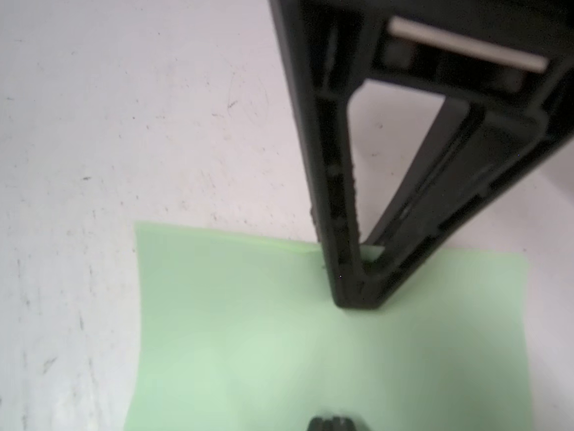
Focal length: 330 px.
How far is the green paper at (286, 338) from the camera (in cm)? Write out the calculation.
Physical size ≈ 12.2 cm
Edges: (142, 330), (524, 352)
Apparent size = sqrt((524 - 142)^2 + (352 - 330)^2) = 383 px
Distance = focal length * physical size / apparent size = 330 * 12.2 / 383 = 10.5 cm
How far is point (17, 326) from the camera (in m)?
0.098
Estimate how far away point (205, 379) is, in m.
0.097
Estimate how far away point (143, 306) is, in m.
0.103
